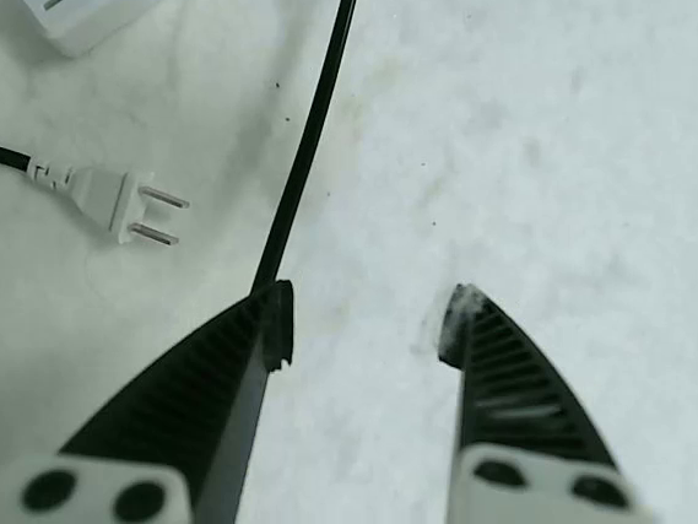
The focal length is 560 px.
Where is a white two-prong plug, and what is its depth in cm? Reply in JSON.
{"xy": [111, 198], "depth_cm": 18.7}
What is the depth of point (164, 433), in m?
0.086
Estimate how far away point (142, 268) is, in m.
0.187
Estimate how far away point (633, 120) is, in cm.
19.3
